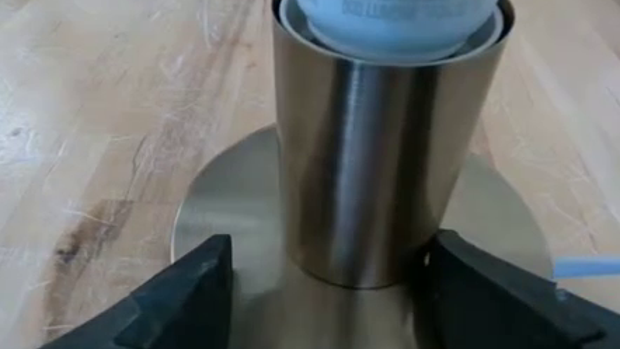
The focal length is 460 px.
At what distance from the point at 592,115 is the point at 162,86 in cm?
17.2

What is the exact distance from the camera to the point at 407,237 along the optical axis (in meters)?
0.092

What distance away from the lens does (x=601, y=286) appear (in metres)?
0.124

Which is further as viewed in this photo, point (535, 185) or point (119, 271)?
point (535, 185)

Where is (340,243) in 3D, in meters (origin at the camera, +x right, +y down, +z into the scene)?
(0.006, 0.014, 0.093)

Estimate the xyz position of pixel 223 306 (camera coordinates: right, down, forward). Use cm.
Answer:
(-1.8, 2.7, 9.0)

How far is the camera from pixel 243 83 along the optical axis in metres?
0.186

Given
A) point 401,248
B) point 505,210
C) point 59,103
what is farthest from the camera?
point 59,103

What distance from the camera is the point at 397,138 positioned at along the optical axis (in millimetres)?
75

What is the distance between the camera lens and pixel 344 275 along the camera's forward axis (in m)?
0.099

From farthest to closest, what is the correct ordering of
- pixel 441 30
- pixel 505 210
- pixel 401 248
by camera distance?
pixel 505 210 → pixel 401 248 → pixel 441 30

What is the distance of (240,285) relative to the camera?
0.103 metres

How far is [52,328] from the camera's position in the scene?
101 mm

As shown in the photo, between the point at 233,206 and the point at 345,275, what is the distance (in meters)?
0.037

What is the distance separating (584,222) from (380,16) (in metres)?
0.112

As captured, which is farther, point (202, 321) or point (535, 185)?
point (535, 185)

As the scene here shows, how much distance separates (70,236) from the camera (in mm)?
122

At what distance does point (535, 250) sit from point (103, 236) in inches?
4.55

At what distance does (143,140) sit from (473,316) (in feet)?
0.392

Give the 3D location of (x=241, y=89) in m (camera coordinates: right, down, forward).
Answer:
(-0.028, -0.035, 0.182)

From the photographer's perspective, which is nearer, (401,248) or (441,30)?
(441,30)

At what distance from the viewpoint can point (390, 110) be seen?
7.1cm

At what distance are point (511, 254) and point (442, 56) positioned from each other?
66 mm
